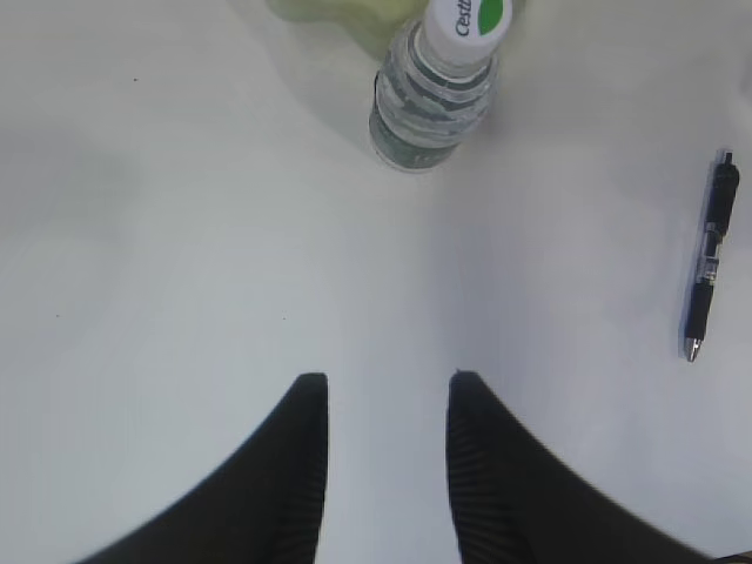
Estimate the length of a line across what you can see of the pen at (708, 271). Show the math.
True size: about 14.9 cm
Opposite edges: (691, 361), (731, 152)
Size in pixels = sqrt((731 - 691)^2 + (361 - 152)^2) = 213 px
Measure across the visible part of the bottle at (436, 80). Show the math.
True size: about 5.7 cm
Opposite edges: (381, 68), (492, 93)
Size in pixels = sqrt((492 - 381)^2 + (93 - 68)^2) = 114 px
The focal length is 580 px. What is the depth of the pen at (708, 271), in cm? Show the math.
Distance = focal length * true size / size in pixels = 580 * 14.9 / 213 = 40.6 cm
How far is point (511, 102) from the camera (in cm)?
40.4
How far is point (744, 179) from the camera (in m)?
0.412
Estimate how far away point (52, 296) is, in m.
0.379
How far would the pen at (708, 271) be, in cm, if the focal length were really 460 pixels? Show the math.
Distance = focal length * true size / size in pixels = 460 * 14.9 / 213 = 32.2 cm
